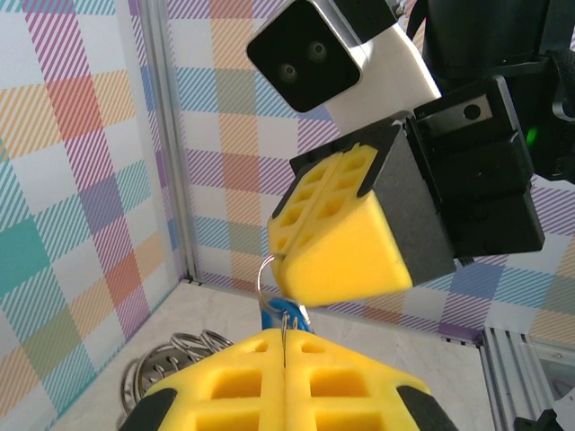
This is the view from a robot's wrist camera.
metal corner post (x, y) = (172,135)
